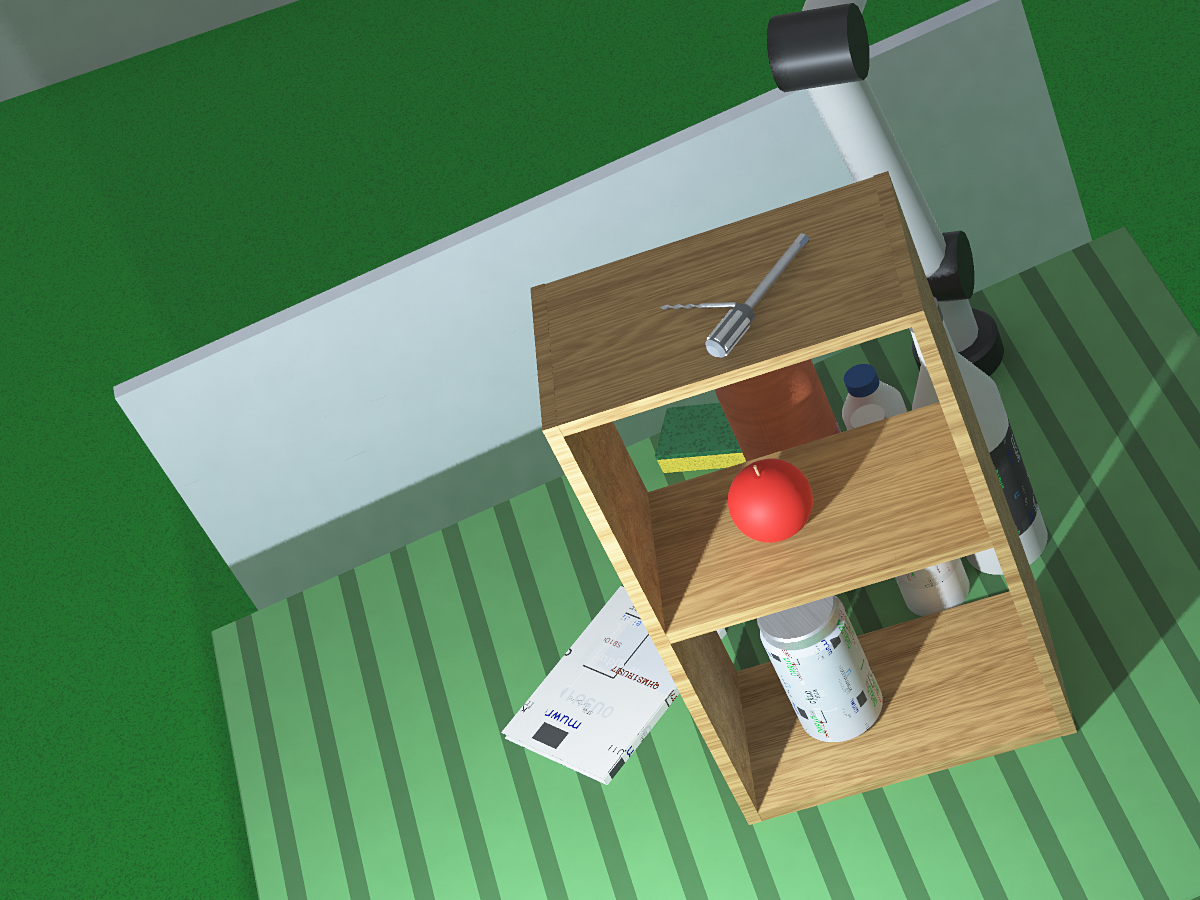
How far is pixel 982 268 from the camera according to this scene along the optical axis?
2897 millimetres

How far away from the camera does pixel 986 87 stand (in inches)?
107.96

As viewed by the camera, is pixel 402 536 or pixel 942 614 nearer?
pixel 942 614

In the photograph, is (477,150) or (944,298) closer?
(944,298)

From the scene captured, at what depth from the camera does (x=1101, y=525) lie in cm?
234.2

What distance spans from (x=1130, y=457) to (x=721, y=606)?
0.508 metres

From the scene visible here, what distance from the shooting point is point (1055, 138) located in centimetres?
280.6

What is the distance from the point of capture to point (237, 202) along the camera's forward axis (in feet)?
14.614

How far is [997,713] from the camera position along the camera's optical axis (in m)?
2.223

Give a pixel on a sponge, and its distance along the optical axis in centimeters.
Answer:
(697, 439), 255.9 centimeters

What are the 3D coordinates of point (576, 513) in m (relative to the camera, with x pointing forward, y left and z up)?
(2.586, 0.023, -0.063)

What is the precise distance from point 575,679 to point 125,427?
1878 millimetres

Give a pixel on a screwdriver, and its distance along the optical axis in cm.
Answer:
(745, 310), 190.4 cm

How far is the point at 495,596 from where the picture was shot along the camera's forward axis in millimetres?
2546

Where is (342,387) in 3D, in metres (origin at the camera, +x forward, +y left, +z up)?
(2.794, 0.274, 0.067)

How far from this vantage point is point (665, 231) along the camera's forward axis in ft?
9.065

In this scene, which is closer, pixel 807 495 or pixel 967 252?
pixel 807 495

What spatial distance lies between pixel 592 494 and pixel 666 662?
20.1 cm

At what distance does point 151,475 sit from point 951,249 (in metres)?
1.912
